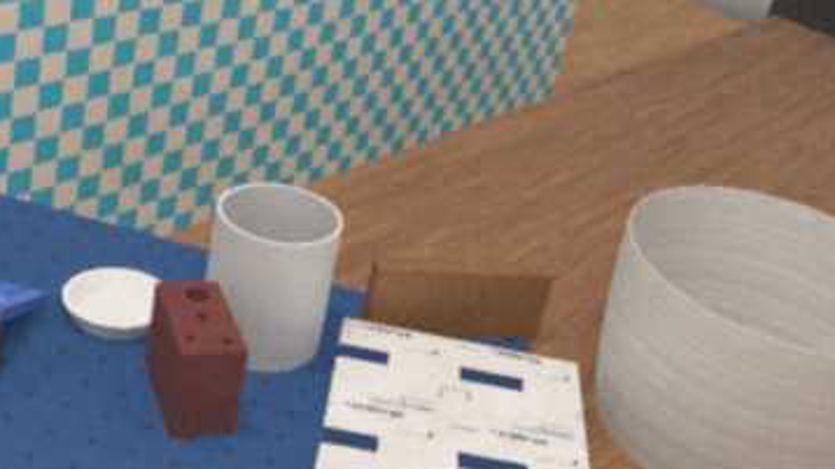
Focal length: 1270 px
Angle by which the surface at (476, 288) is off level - 90 deg
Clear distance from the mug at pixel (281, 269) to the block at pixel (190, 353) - 0.8 cm
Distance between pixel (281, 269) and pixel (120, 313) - 13.5 cm
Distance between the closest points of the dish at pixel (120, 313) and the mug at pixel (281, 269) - 1.9 cm
